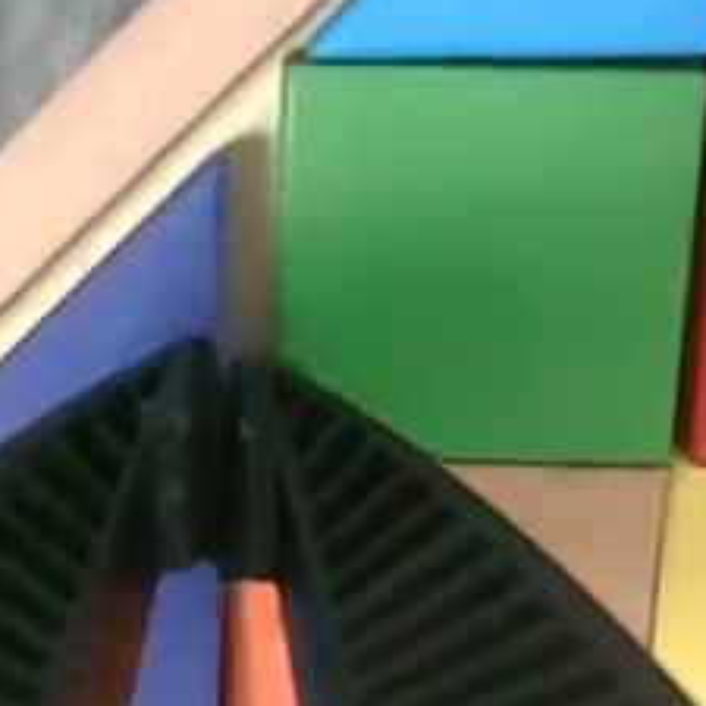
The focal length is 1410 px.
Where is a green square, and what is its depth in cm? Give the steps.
Pixel: (484, 221)
Endpoints: (280, 261), (688, 264)
Size in the image = √((688 - 280)² + (264 - 261)²) = 408 px
Actual size ≈ 3.5 cm
Depth = focal length × actual size / size in the image = 1410 × 3.5 / 408 = 12.1 cm
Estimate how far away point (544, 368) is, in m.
0.12
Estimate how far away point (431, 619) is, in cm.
9.5
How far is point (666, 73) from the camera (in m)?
0.12
